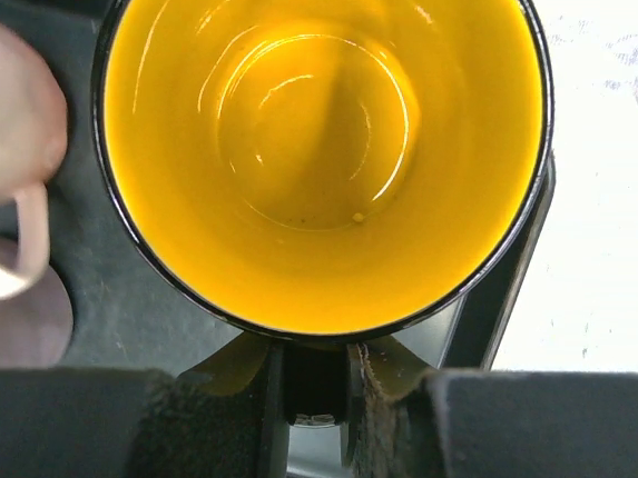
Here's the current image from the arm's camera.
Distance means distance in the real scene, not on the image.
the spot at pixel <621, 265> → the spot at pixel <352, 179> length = 18.4 centimetres
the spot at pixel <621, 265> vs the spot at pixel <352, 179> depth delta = 9.0 centimetres
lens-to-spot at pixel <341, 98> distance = 14.5 centimetres
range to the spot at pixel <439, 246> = 10.2 centimetres
